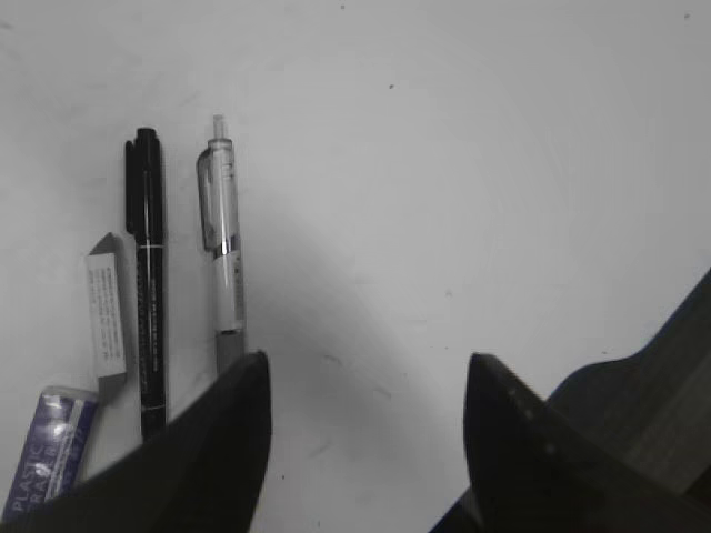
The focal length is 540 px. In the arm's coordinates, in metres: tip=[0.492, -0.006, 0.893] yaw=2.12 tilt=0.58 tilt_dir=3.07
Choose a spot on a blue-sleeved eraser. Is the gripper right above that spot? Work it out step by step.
Blue-sleeved eraser: pixel (50, 450)
Where the gripper would land: (257, 343)
Error right in the image ≈ -0.075 m
Error up in the image ≈ -0.035 m
Image right, in the arm's axes = (cos(yaw), sin(yaw)) = (cos(2.12), sin(2.12)) = (-0.522, 0.853)
Image up, in the arm's axes = (-sin(yaw), cos(yaw)) = (-0.853, -0.522)
Move = error right · image right + error up · image up = -0.075 · (-0.522, 0.853) + (-0.035) · (-0.853, -0.522) = (0.069, -0.046) m
New position = tip + move = (0.492, -0.006) + (0.069, -0.046) = (0.561, -0.052) m
Length of the move = √(0.069² + (-0.046)²) = 0.083 m
Lined up (within 0.02 m)? 0.083 ≥ 0.02, so no
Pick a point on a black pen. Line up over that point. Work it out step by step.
Black pen: pixel (148, 279)
Where the gripper would land: (257, 343)
Error right in the image ≈ -0.045 m
Error up in the image ≈ 0.028 m
Image right, in the arm's axes = (cos(yaw), sin(yaw)) = (cos(2.12), sin(2.12)) = (-0.522, 0.853)
Image up, in the arm's axes = (-sin(yaw), cos(yaw)) = (-0.853, -0.522)
Move = error right · image right + error up · image up = -0.045 · (-0.522, 0.853) + 0.028 · (-0.853, -0.522) = (0.000, -0.053) m
New position = tip + move = (0.492, -0.006) + (0.000, -0.053) = (0.492, -0.059) m
Length of the move = √(0.000² + (-0.053)²) = 0.053 m
Lined up before the move (within 0.02 m)? 0.053 ≥ 0.02, so no
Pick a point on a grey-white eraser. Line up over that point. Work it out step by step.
Grey-white eraser: pixel (107, 317)
Where the gripper would land: (257, 343)
Error right in the image ≈ -0.059 m
Error up in the image ≈ 0.013 m
Image right, in the arm's axes = (cos(yaw), sin(yaw)) = (cos(2.12), sin(2.12)) = (-0.522, 0.853)
Image up, in the arm's axes = (-sin(yaw), cos(yaw)) = (-0.853, -0.522)
Move = error right · image right + error up · image up = -0.059 · (-0.522, 0.853) + 0.013 · (-0.853, -0.522) = (0.020, -0.057) m
New position = tip + move = (0.492, -0.006) + (0.020, -0.057) = (0.512, -0.063) m
Length of the move = √(0.020² + (-0.057)²) = 0.060 m
Lined up before the move (within 0.02 m)? 0.060 ≥ 0.02, so no
